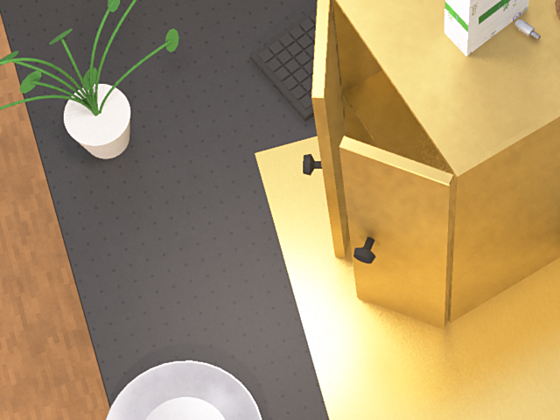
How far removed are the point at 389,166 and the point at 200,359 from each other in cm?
61.4

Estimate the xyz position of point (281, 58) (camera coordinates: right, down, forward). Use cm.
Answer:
(0.2, -21.9, 257.0)

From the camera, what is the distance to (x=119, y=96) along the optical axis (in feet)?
8.18

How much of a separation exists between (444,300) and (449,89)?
0.43 m

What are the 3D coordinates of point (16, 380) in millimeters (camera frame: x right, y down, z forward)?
(-482, 311, 3255)

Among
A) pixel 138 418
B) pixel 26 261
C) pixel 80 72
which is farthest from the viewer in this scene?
pixel 26 261

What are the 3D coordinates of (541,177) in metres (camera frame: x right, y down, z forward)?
(0.305, -0.038, 2.081)

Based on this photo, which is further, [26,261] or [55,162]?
[26,261]

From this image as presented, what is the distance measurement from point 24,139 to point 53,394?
509 millimetres

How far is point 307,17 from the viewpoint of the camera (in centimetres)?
259.2

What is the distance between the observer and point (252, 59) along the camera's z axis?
257.8 cm

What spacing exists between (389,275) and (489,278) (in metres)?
0.14

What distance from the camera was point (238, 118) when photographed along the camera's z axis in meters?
2.56

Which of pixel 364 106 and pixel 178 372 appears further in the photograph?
pixel 178 372

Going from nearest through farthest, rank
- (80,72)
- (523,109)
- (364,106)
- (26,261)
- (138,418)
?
(523,109), (364,106), (138,418), (80,72), (26,261)

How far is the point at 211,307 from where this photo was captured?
2.47m

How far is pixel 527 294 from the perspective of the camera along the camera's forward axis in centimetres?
243.6

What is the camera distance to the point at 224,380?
2.41 meters

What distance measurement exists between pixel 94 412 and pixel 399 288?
41.43 inches

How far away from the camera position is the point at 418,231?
6.855 feet

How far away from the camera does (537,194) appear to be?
7.002 ft

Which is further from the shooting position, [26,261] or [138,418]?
[26,261]

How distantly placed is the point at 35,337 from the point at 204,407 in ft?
3.07
